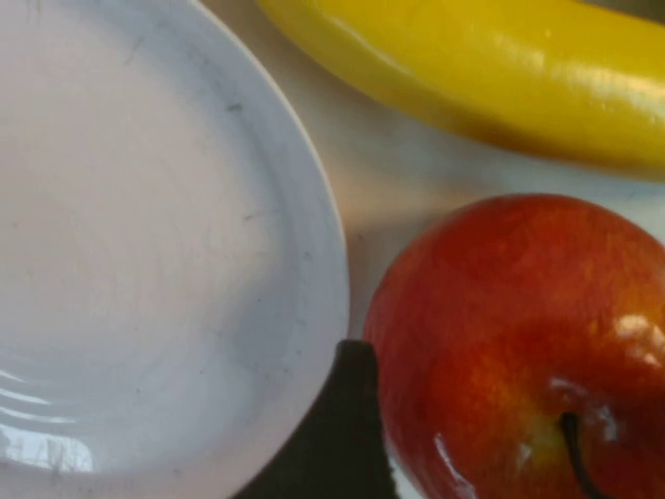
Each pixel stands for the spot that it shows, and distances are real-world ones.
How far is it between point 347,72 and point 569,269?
68 millimetres

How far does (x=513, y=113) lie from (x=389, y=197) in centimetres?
5.0

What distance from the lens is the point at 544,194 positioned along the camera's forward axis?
14.1cm

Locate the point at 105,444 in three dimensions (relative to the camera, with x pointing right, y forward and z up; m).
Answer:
(-0.074, 0.211, -0.060)

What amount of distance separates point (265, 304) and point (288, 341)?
0.55 inches

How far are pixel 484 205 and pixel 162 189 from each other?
91 millimetres

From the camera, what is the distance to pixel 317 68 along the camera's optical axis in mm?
169

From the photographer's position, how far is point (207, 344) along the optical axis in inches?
7.75

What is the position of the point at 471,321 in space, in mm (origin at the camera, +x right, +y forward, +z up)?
(28, 125, -12)

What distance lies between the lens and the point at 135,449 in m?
0.211

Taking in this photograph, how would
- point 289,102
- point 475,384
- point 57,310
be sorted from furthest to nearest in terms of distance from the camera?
1. point 57,310
2. point 289,102
3. point 475,384

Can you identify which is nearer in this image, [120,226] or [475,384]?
[475,384]

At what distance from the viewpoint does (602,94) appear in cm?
13.5

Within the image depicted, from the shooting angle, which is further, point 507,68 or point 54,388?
point 54,388

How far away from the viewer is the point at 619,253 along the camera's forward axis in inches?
4.87

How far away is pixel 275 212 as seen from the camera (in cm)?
18.1

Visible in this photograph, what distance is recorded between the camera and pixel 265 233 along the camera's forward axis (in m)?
0.184
